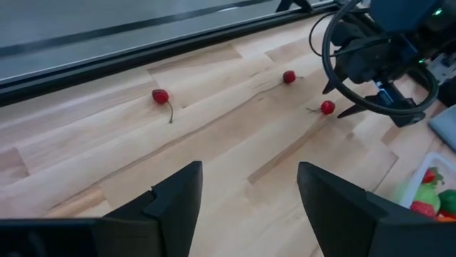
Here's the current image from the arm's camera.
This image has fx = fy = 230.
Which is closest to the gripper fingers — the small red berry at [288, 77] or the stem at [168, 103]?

the stem

